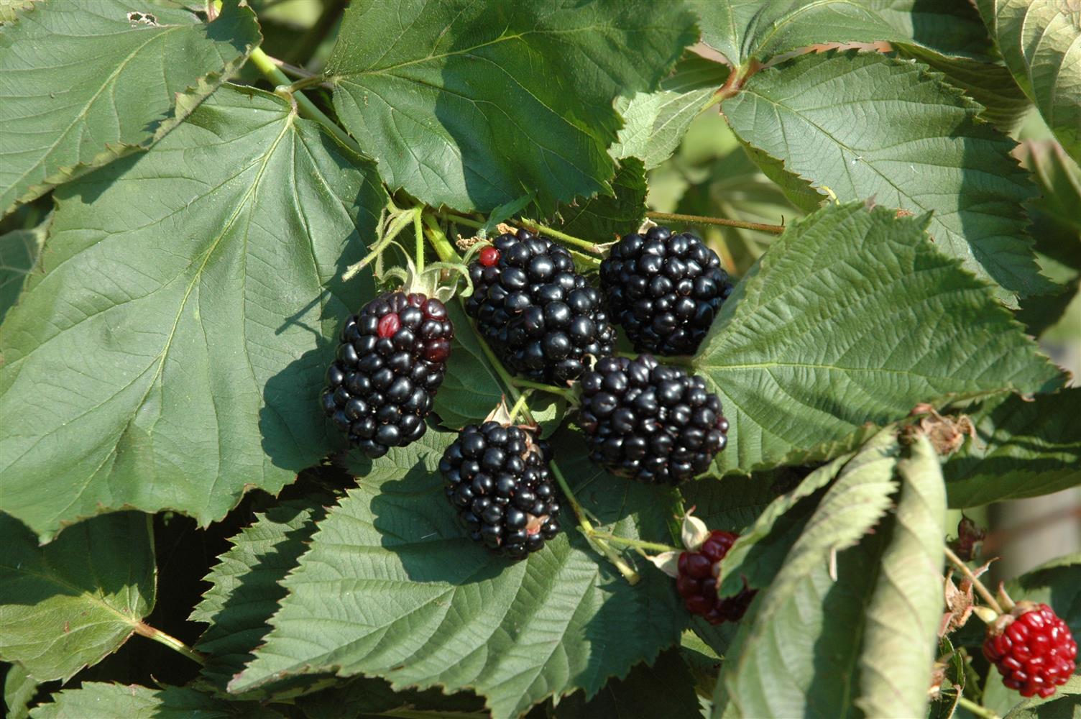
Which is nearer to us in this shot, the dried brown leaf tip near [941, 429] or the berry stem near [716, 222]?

dried brown leaf tip

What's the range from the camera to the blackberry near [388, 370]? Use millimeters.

224

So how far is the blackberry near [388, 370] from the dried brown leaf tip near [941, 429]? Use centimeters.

8.8

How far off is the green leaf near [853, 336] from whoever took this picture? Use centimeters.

23.5

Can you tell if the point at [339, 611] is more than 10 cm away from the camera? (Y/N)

Y

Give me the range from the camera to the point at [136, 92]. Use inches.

9.4

